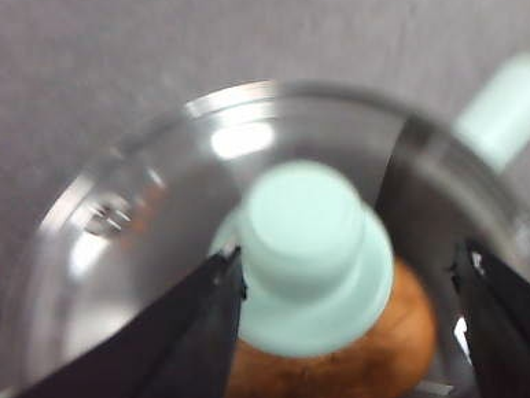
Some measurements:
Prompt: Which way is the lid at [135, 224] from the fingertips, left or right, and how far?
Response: It comes to 71mm left.

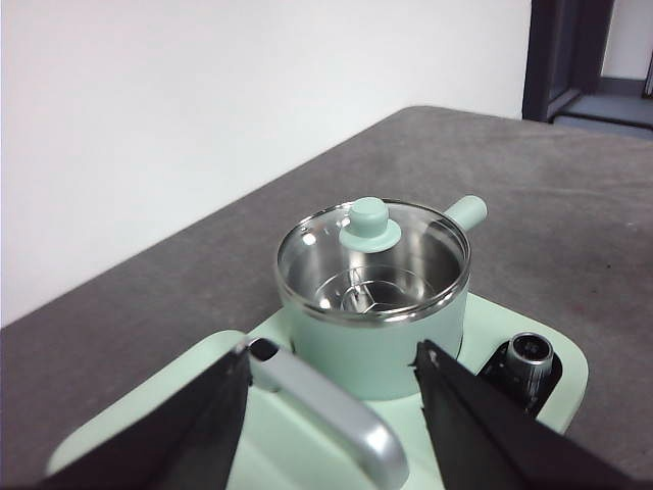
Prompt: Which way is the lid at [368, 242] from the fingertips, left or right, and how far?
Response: It comes to 26mm right.

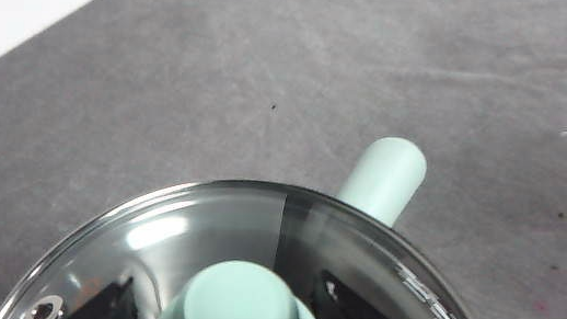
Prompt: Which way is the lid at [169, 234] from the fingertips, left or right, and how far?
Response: It comes to 24mm left.

